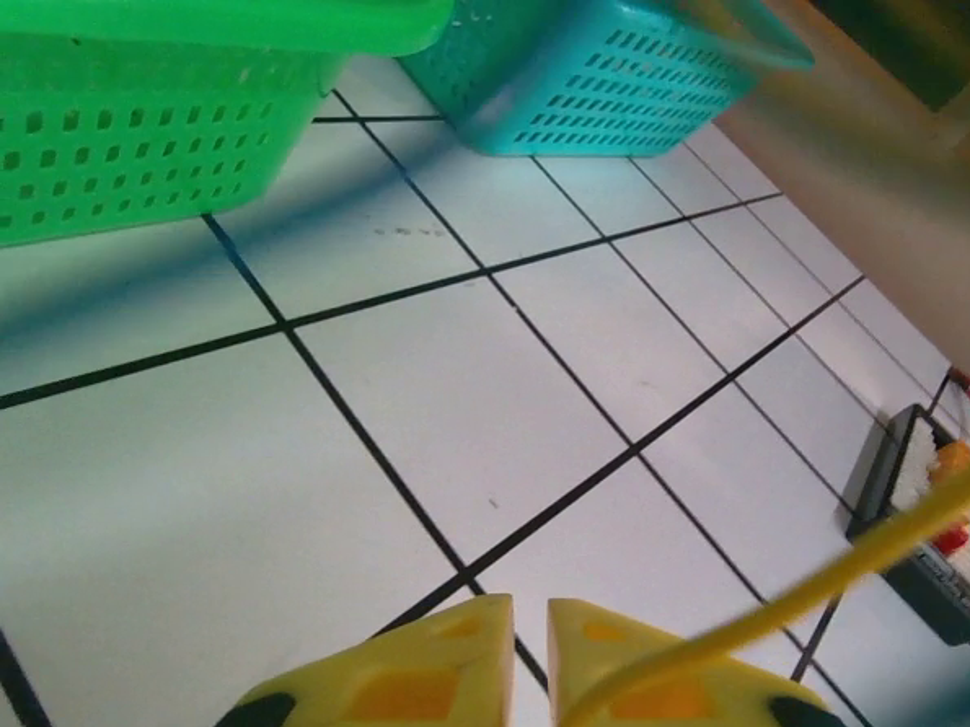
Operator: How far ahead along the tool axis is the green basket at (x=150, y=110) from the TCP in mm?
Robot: around 101mm
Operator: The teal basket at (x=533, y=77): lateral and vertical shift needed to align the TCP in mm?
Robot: right by 4mm, then up by 72mm
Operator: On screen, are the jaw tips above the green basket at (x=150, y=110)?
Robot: no
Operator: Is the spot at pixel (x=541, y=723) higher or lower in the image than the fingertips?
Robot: lower
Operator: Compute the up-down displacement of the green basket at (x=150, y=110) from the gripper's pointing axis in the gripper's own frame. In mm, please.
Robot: up by 65mm
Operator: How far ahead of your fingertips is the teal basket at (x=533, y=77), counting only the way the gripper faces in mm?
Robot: around 258mm
